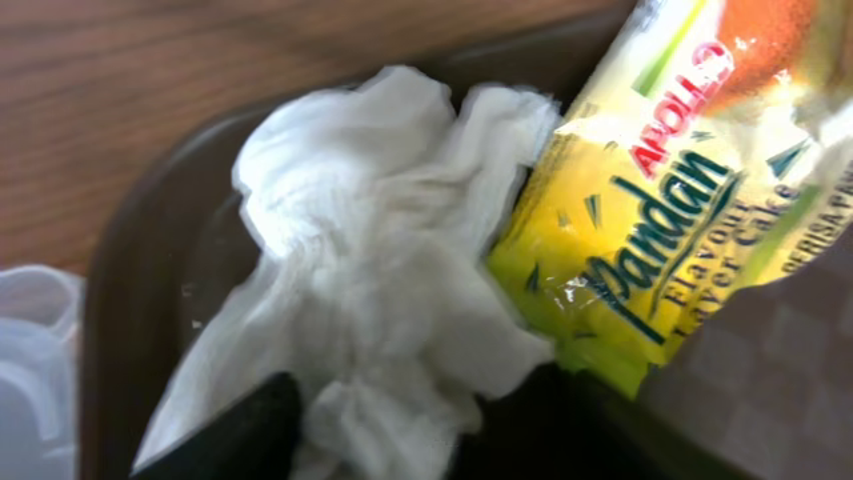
Determine the left-right offset of the crumpled tissue from the fingertips. -> Left 0.7 cm.
Right or left: which way to slide the gripper toward the snack wrapper? -> Right.
How far is the snack wrapper beyond where the jaws currently end, along the gripper axis? -> 1.7 cm.
